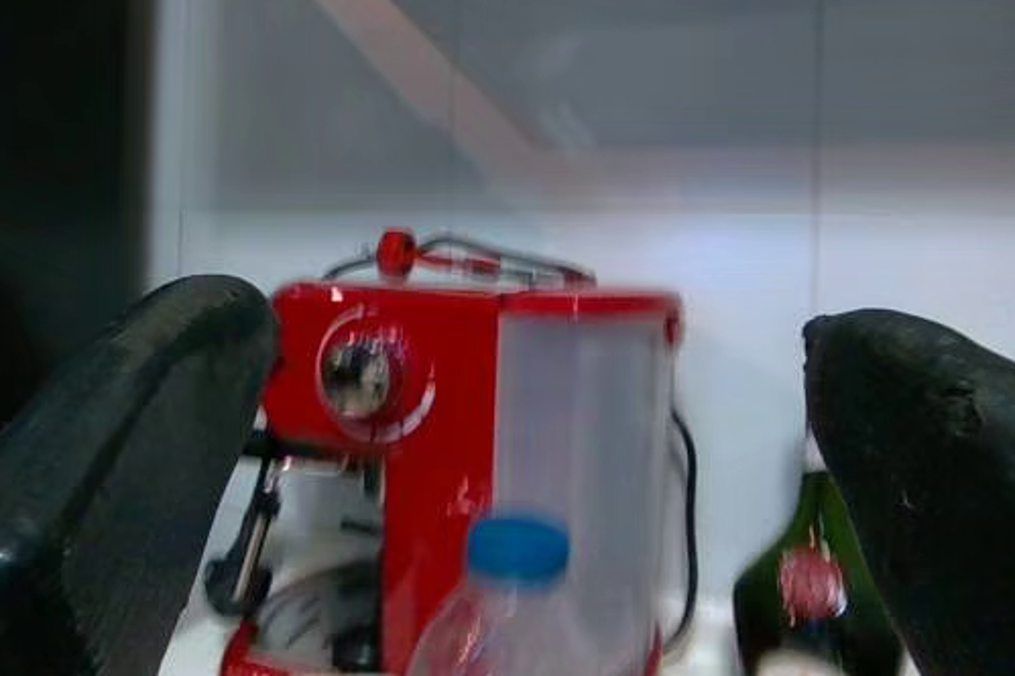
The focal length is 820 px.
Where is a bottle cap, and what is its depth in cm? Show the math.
Position in the image: (519, 552)
Opposite edges: (466, 551), (568, 551)
Size in pixels = 568 − 466 = 102 px
True size ≈ 2.9 cm
Distance = focal length × true size ÷ size in pixels = 820 × 2.9 ÷ 102 = 23.3 cm
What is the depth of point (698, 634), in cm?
57.8
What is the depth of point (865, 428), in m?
0.086
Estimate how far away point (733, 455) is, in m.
0.565
